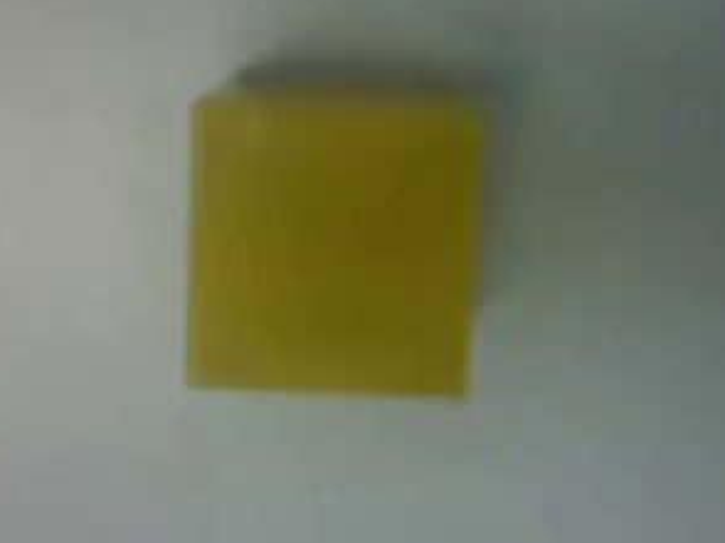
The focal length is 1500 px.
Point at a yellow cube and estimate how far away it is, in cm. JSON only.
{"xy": [334, 240], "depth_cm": 20.8}
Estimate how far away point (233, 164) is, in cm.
20.5
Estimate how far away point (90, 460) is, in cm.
25.0
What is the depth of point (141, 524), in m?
0.252
